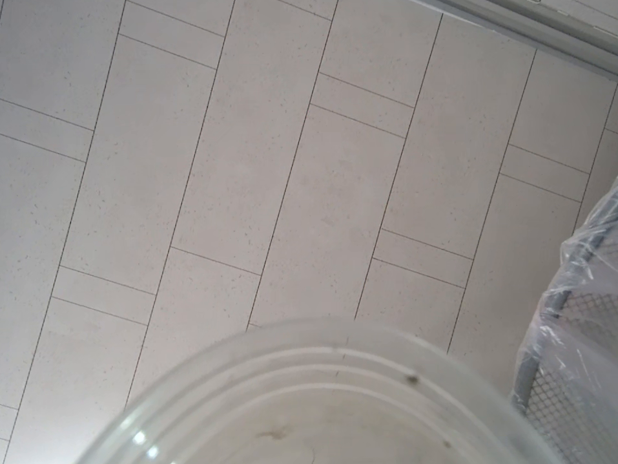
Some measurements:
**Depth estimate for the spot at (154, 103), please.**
The depth is 57.5 centimeters.

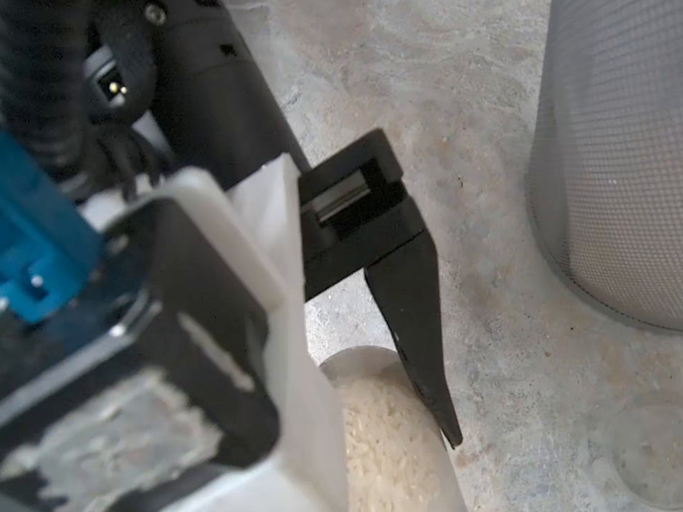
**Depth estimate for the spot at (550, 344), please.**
The depth is 33.7 centimeters.

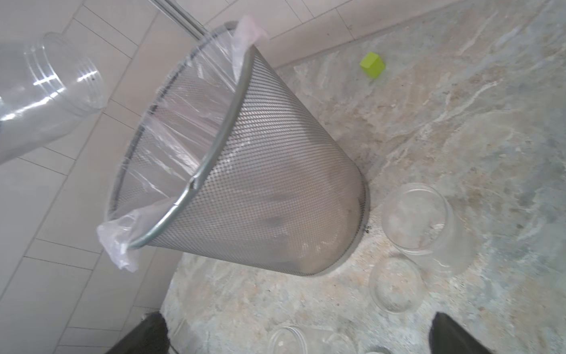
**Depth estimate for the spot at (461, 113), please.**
The depth is 37.6 centimeters.

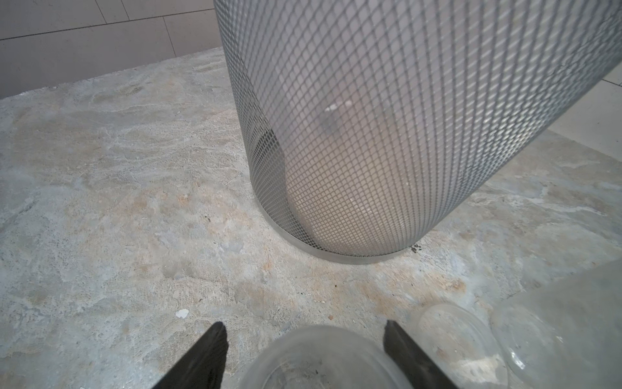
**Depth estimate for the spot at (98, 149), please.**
The depth is 27.5 centimeters.

